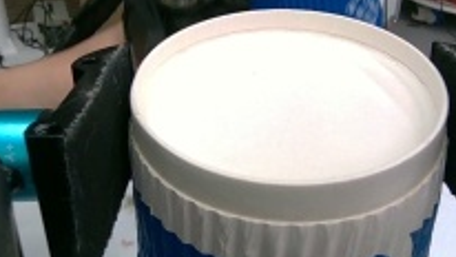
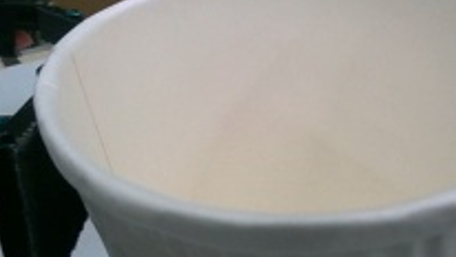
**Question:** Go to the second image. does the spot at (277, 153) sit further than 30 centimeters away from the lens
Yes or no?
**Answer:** no

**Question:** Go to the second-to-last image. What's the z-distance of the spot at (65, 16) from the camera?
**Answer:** The spot at (65, 16) sits about 228.6 centimeters away.

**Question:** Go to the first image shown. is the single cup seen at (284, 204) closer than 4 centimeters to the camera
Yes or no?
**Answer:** no

